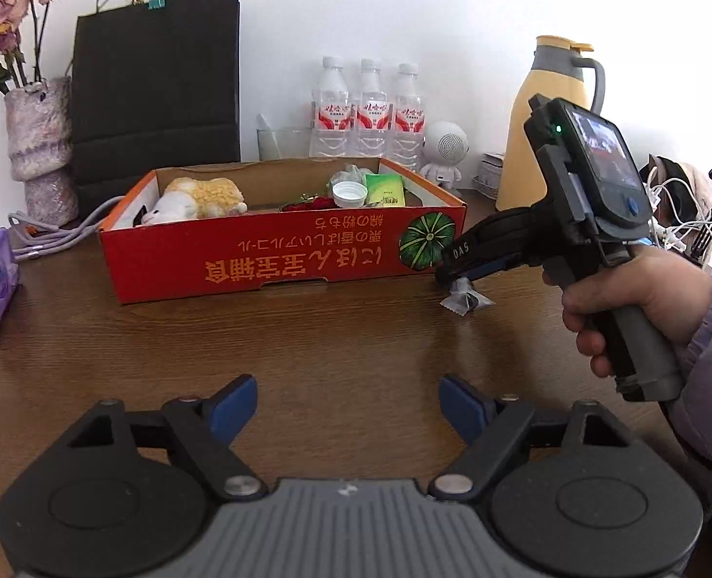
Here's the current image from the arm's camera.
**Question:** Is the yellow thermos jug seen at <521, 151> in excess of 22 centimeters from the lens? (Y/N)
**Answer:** Y

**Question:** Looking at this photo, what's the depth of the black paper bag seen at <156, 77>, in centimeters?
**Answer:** 36.5 centimeters

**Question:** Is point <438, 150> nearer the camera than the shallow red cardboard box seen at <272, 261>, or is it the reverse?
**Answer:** the shallow red cardboard box seen at <272, 261>

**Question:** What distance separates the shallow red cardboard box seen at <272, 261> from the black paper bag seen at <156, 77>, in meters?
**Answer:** 0.329 meters

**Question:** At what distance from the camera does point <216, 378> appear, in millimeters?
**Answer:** 214 millimeters

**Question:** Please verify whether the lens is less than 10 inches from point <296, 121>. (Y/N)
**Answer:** N

